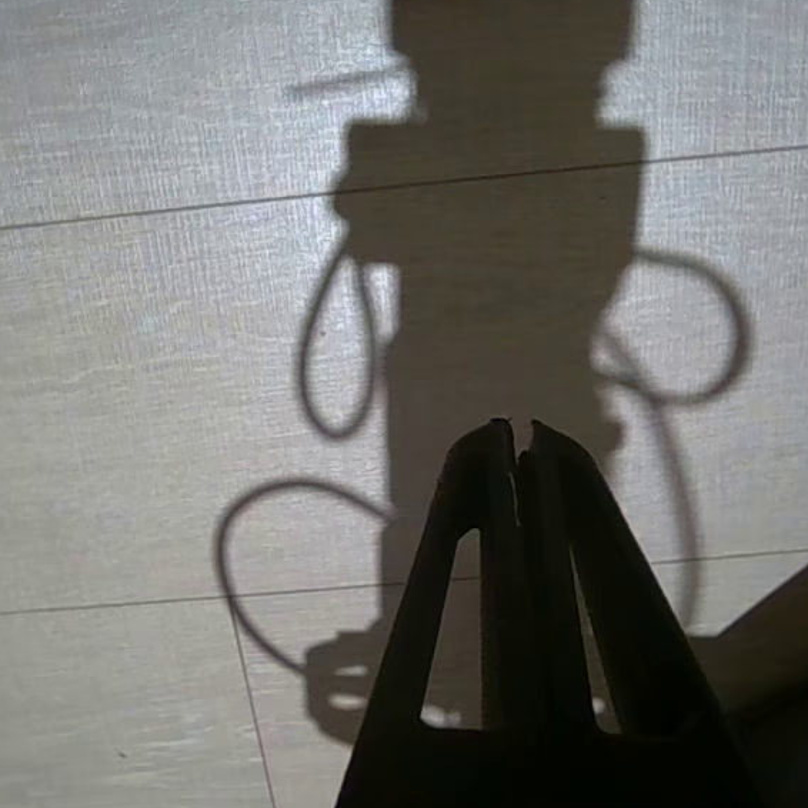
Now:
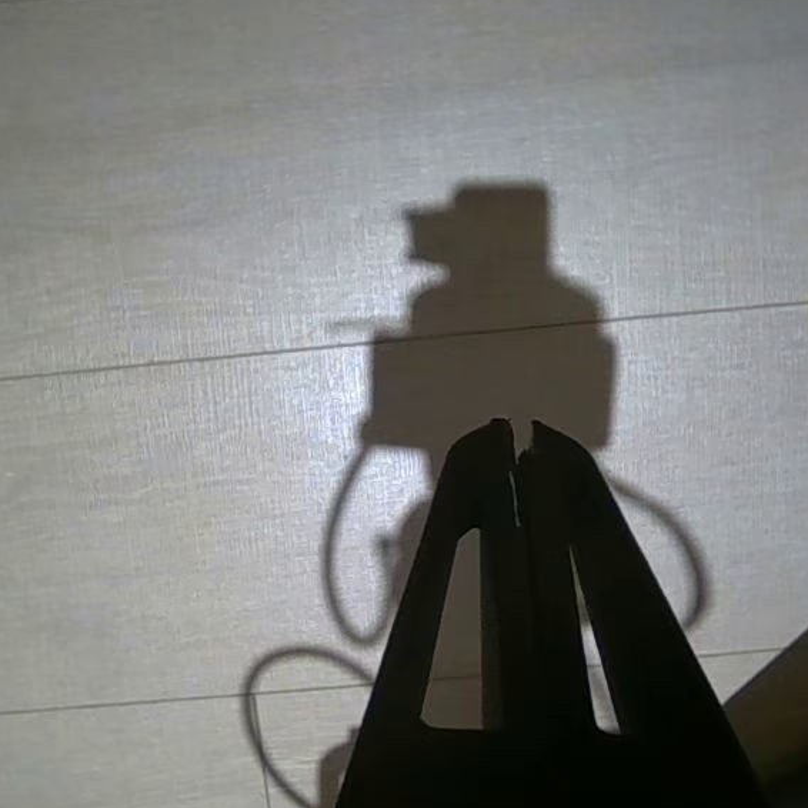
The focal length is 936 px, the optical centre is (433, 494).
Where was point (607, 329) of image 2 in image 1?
[646, 172]
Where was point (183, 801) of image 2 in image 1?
[160, 704]
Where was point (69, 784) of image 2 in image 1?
[34, 688]
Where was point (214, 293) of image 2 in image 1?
[148, 127]
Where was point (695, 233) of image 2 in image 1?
[768, 44]
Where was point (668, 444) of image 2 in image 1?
[713, 317]
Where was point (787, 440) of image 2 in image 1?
out of view
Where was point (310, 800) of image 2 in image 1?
[297, 703]
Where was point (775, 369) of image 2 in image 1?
out of view
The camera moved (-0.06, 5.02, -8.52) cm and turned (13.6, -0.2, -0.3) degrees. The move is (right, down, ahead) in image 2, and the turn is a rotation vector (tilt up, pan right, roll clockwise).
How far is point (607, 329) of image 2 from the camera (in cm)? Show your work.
Match in image 1: (646, 172)
Lens distortion: small
Without the rotation = (646, 172) rotated by (-13.6, 0.2, 0.3) degrees = (640, 407)
Disparity in y = 407 − 329 = 78 px
Pixels from centre = 407 − 494 = -87 px
Depth = (focal length × move down − pixels from centre × move ahead) / disparity = (936 × 5.02 − (-87) × (-8.52)) / 78 = (4698.72 − 741.24) / 78 = 3957.48 / 78 = 50.7 cm
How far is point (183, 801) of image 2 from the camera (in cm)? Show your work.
Match in image 1: (160, 704)
Lens distortion: small
Without the rotation = (160, 704) rotated by (-13.6, 0.2, 0.3) degrees = (138, 953)
Disparity in y = 953 − 801 = 152 px
Pixels from centre = 953 − 494 = 459 px
Depth = (focal length × move down − pixels from centre × move ahead) / disparity = (936 × 5.02 − 459 × (-8.52)) / 152 = (4698.72 − (-3910.68)) / 152 = 8609.4 / 152 = 56.6 cm
